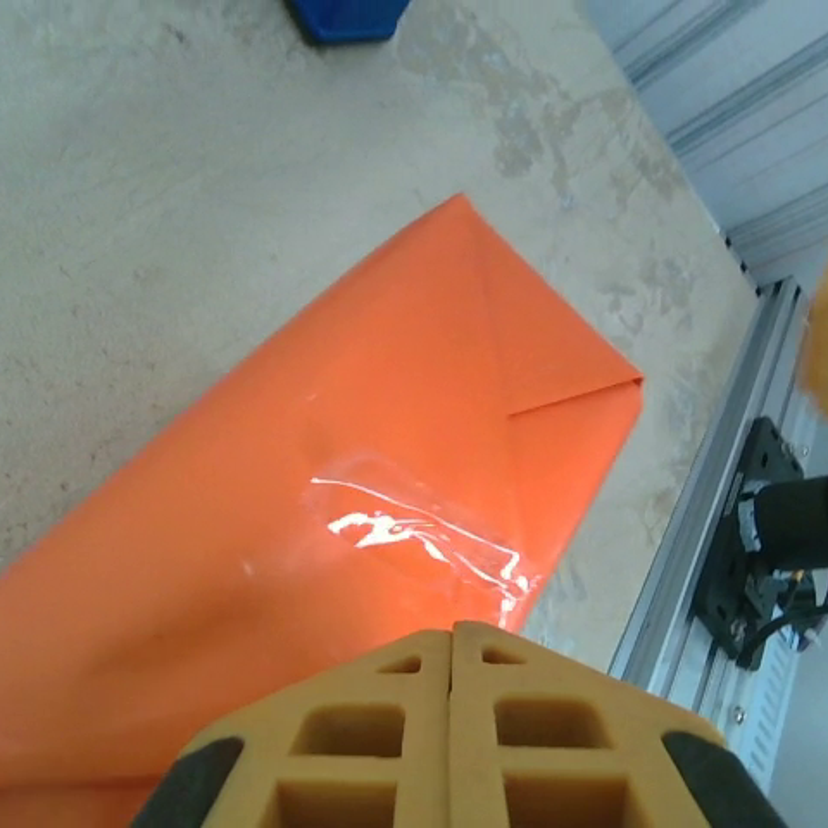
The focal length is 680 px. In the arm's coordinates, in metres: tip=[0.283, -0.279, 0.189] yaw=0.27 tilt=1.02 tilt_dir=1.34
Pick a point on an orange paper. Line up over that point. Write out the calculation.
Orange paper: pixel (387, 478)
Going straight down, the gripper lands at: (123, 667)
Error right in the picture ≈ 0.000 m
Error up in the picture ≈ 0.029 m
Picture right, in the arm's axes = (cos(yaw), sin(yaw)) = (cos(0.27), sin(0.27)) = (0.964, 0.267)
Picture up, in the arm's axes = (-sin(yaw), cos(yaw)) = (-0.267, 0.964)
Move = error right × picture right + error up × picture up = 0.000 × (0.964, 0.267) + 0.029 × (-0.267, 0.964) = (-0.008, 0.028) m
Goal = tip + move = (0.283, -0.279) + (-0.008, 0.028) = (0.275, -0.251) m
Length of the move = √((-0.008)² + 0.028²) = 0.029 m
Lined up before moving (within 0.02 m)? 0.029 ≥ 0.02, so no
